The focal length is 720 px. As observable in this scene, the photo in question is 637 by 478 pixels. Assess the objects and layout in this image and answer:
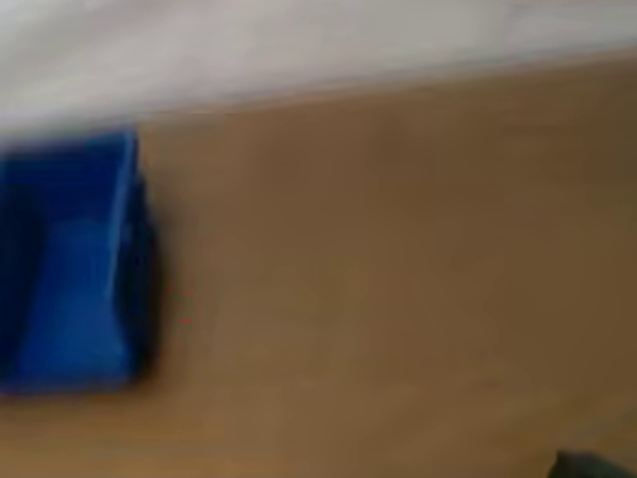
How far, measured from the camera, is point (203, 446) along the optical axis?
39.7 centimetres

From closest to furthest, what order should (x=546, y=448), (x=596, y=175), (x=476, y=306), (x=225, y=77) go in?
(x=546, y=448)
(x=476, y=306)
(x=596, y=175)
(x=225, y=77)

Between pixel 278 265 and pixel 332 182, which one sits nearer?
pixel 278 265

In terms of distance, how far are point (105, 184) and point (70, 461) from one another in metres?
0.192

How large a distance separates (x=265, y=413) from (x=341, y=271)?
0.387ft

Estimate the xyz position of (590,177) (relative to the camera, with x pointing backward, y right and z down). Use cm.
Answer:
(-53.3, 18.9, -4.3)

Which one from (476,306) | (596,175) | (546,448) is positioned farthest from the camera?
(596,175)

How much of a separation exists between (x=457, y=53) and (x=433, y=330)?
0.264 meters

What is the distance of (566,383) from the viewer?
0.415m

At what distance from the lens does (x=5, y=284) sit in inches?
17.15

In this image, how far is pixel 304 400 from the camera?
415 millimetres

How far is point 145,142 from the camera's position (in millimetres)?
608

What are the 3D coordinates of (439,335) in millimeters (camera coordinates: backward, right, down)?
(-443, 71, 58)

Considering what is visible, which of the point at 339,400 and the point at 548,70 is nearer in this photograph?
the point at 339,400

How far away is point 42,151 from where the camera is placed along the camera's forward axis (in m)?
0.469

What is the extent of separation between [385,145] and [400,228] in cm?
9.5

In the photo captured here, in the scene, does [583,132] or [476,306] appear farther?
[583,132]

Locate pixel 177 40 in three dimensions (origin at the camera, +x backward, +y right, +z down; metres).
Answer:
(-0.561, -0.113, -0.159)

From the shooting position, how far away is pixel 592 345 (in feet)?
1.418

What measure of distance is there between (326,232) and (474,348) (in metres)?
0.134

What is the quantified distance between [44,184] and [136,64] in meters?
0.143

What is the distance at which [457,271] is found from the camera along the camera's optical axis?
0.478 meters

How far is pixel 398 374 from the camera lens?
425 millimetres
